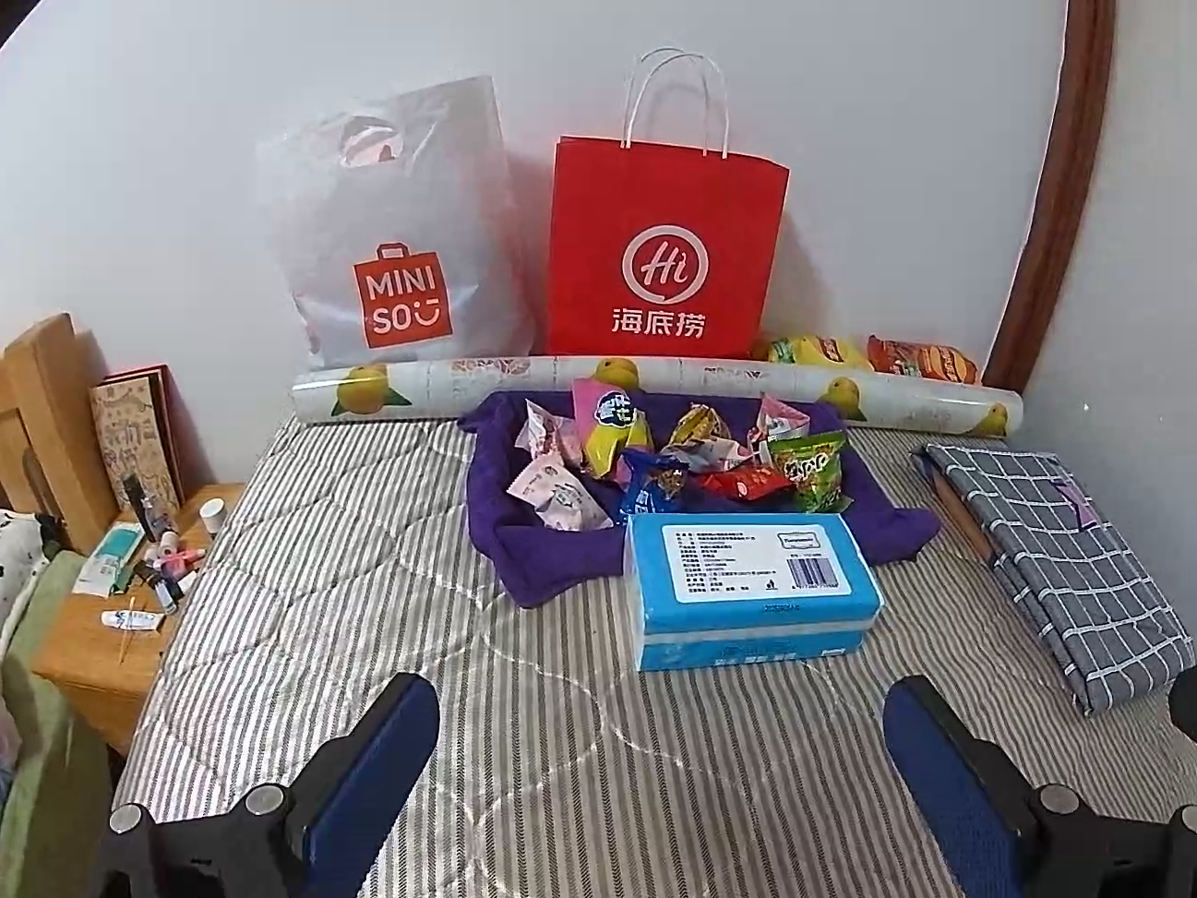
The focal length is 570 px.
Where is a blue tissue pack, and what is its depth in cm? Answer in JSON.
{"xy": [719, 586], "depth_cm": 33.0}
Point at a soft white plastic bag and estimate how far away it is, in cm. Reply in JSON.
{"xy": [391, 215], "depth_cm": 40.4}
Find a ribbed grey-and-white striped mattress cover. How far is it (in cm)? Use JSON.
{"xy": [616, 861], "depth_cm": 25.2}
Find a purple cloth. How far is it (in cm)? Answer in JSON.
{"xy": [540, 561], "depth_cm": 37.3}
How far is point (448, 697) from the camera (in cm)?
31.2
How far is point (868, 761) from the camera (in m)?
0.310
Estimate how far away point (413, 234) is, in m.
0.422
